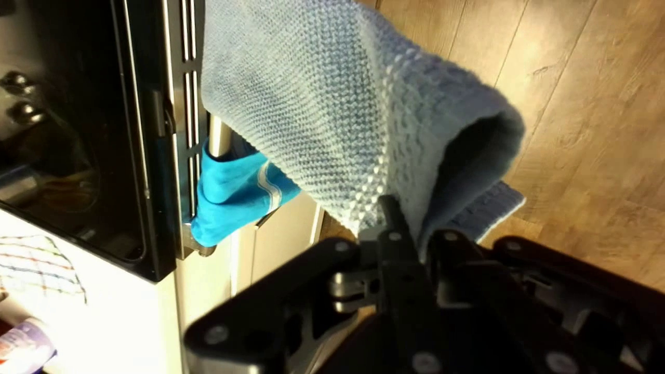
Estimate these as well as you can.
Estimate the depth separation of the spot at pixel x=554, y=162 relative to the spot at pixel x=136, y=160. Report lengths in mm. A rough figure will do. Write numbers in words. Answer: six hundred ninety-two millimetres
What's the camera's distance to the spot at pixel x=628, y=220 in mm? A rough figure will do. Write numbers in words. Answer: one thousand one hundred seventy-seven millimetres
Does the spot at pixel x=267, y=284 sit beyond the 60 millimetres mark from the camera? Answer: yes
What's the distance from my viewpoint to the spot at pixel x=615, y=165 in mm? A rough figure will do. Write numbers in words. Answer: one thousand one hundred seventeen millimetres
